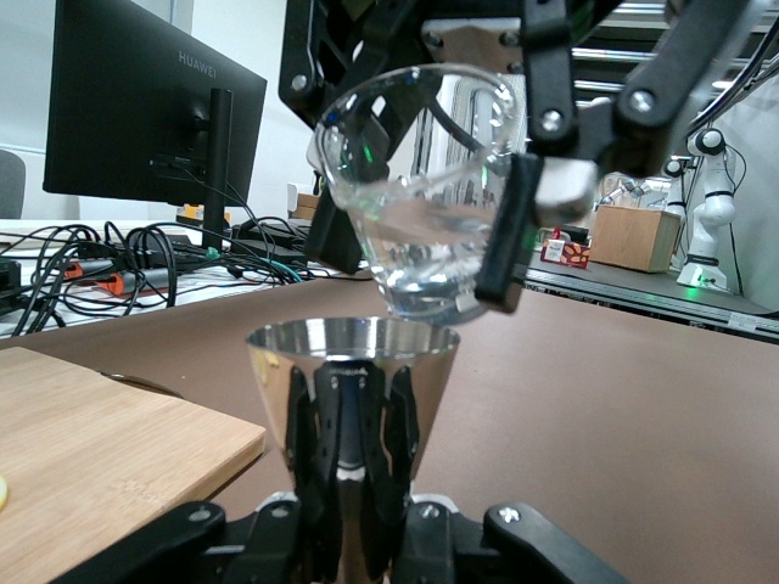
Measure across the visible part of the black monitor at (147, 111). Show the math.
True span ≈ 33.0 cm
Endpoints: (117, 197), (177, 29)
Apparent span = √((177 − 117)² + (197 − 29)²) = 178 px
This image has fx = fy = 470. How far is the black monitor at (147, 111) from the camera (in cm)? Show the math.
Depth = focal length × true span ÷ apparent span = 470 × 33.0 ÷ 178 = 87.1 cm
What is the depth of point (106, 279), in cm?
62.9
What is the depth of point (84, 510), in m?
0.22
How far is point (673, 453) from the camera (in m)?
0.42
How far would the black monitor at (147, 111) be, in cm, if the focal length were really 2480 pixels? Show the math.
Depth = focal length × true span ÷ apparent span = 2480 × 33.0 ÷ 178 = 459.8 cm
